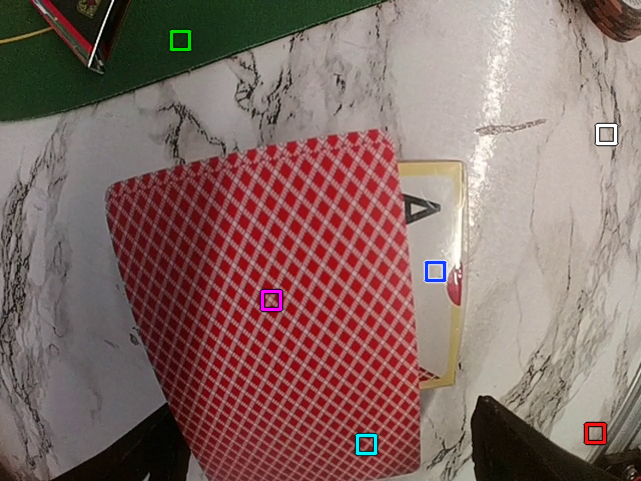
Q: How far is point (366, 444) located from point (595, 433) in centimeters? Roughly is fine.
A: Best guess: 15 cm.
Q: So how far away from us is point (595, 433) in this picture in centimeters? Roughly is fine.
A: Looks like 12 cm.
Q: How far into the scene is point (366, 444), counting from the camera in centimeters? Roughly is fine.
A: About 8 cm from the camera.
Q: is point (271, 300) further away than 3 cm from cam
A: Yes
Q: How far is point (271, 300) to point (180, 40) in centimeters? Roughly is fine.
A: roughly 9 cm
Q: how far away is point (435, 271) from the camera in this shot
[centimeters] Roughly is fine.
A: 8 cm.
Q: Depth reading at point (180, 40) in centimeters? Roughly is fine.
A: 9 cm or so.
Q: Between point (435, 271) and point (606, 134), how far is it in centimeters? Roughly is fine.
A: My estimate is 9 cm.
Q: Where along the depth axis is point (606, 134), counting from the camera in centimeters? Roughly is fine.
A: Its depth is about 9 cm.
